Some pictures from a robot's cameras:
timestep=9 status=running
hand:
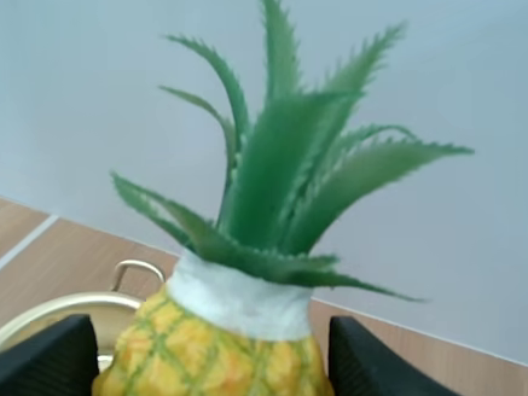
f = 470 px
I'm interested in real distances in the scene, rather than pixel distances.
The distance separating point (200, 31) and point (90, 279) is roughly 11.7 inches.
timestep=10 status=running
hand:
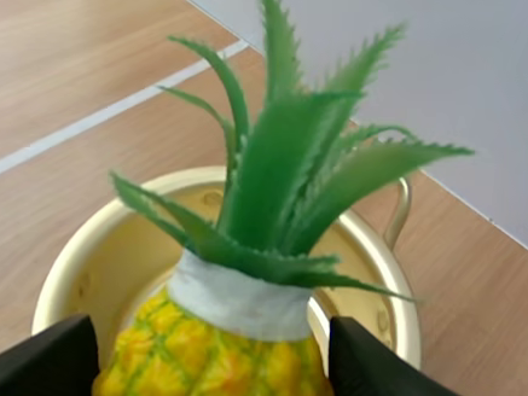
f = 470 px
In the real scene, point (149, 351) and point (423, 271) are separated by 9.7 inches, point to point.
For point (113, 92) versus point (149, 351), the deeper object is point (113, 92).
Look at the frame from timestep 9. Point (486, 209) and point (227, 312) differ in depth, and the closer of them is point (227, 312).
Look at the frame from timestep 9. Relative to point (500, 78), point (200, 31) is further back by 2.6 inches.
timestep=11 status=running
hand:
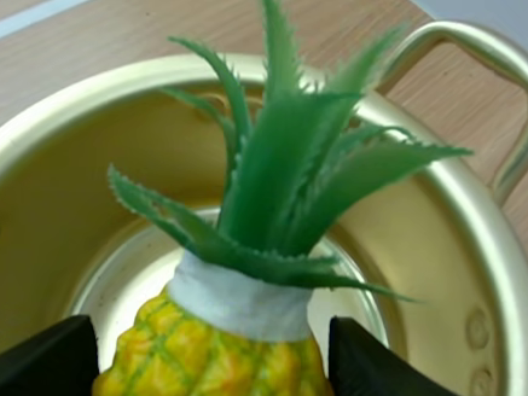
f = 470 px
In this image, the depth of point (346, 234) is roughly 7.2 inches.
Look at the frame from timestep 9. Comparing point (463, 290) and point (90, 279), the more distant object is point (90, 279).
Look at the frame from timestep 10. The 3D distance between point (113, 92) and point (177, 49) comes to 3.0 inches.
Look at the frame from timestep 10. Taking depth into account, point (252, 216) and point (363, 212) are 9.5 inches apart.
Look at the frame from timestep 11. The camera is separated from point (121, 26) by 10.2 inches.
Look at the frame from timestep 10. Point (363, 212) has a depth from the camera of 12.9 inches.
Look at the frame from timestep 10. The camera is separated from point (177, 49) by 16.7 inches.
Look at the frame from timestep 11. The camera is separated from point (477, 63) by 10.0 inches.
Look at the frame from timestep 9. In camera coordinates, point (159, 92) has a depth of 16.3 inches.
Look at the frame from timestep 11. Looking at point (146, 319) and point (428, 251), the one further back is point (428, 251).
